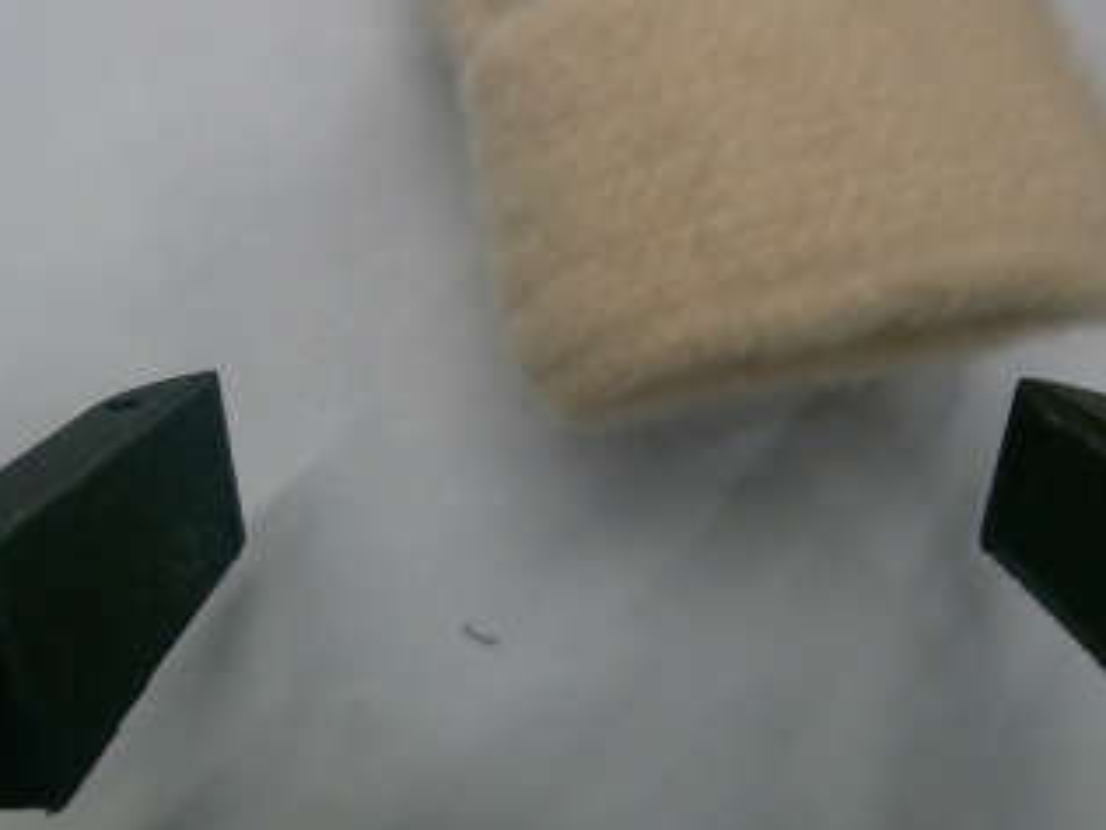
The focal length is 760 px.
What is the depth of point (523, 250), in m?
0.089
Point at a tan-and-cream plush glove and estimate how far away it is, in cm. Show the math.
Position in the image: (806, 183)
Endpoints: (492, 217), (1102, 109)
Size in the image = √((1102 − 492)² + (217 − 109)²) = 619 px
True size ≈ 7.3 cm
Depth = focal length × true size ÷ size in the image = 760 × 7.3 ÷ 619 = 9.0 cm
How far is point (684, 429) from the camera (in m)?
0.115
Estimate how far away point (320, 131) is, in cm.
13.2
